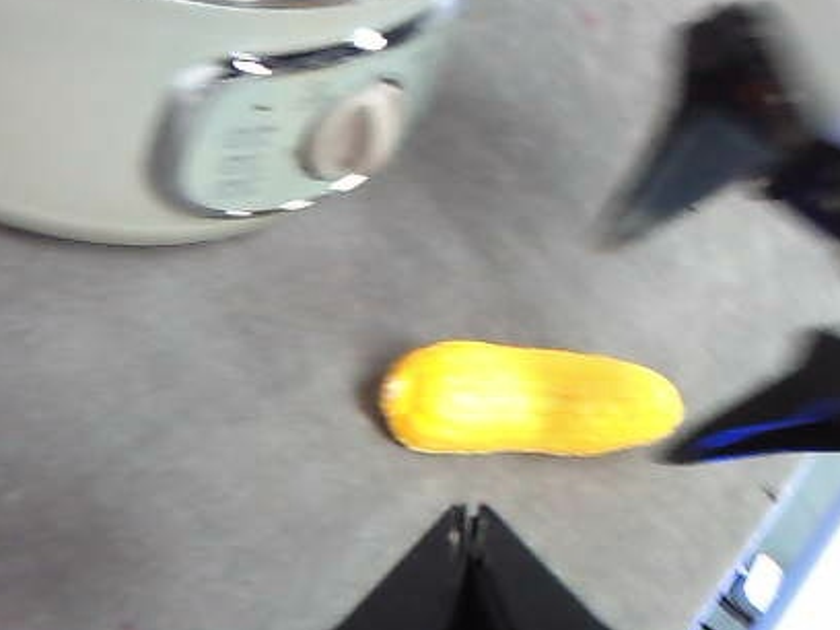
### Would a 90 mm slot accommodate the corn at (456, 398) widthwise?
yes

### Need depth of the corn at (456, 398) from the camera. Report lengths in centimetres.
35.0 cm

